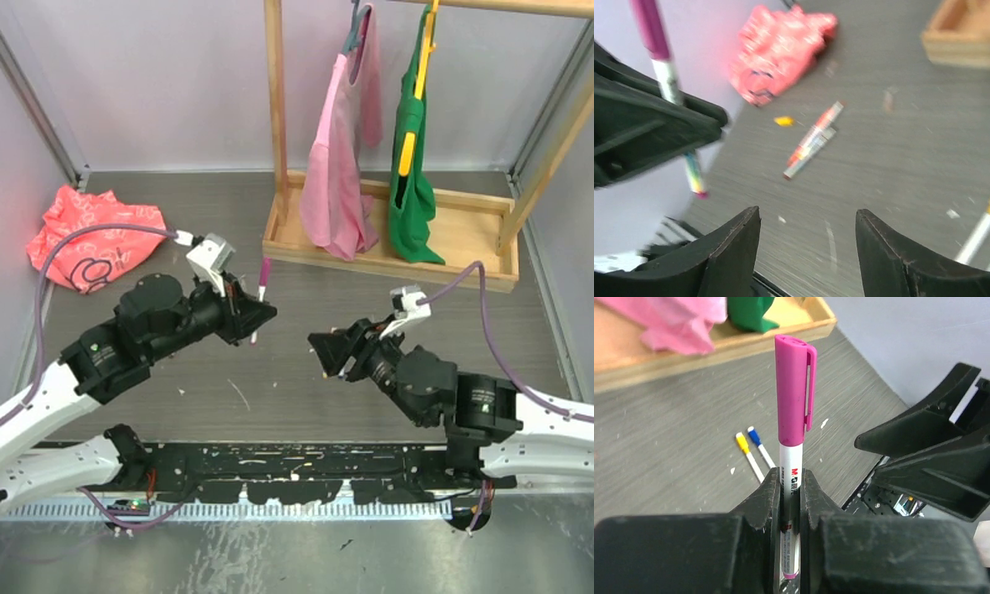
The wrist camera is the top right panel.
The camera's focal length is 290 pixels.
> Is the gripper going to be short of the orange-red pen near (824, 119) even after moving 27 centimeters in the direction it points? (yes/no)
Yes.
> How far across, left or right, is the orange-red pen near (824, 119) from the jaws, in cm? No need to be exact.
Around 3 centimeters right.
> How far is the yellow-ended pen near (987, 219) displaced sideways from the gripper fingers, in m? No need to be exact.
Best guess: 0.20 meters right.
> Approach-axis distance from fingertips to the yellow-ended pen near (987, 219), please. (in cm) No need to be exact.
9 centimeters forward.
